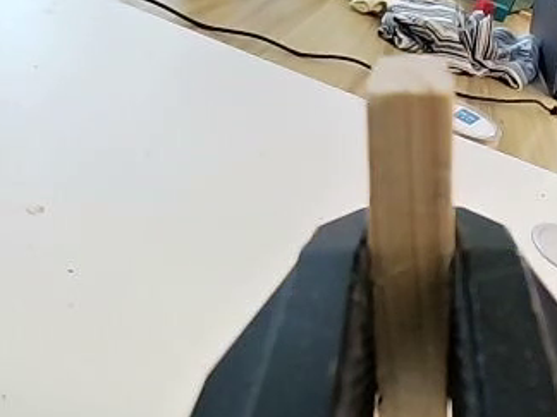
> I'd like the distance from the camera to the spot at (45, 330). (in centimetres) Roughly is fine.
24 centimetres
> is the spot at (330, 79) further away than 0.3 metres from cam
Yes
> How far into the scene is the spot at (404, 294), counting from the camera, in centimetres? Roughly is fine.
8 centimetres
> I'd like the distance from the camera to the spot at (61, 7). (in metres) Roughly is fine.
0.47 metres
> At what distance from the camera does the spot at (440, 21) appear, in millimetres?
683 millimetres
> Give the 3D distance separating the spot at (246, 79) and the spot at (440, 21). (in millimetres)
373 millimetres
